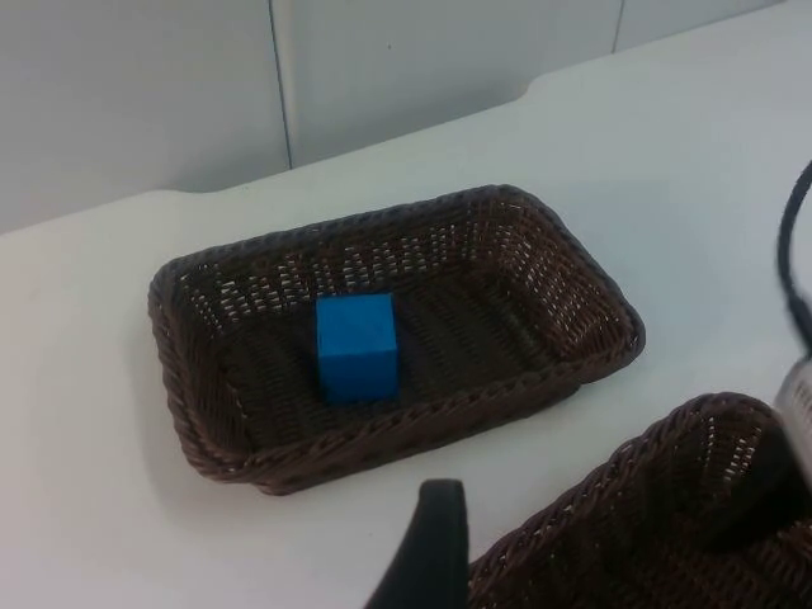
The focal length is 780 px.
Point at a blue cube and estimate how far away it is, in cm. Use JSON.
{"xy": [357, 347], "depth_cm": 48.1}
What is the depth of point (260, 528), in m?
0.470
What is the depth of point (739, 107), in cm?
81.7
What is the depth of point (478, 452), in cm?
51.0
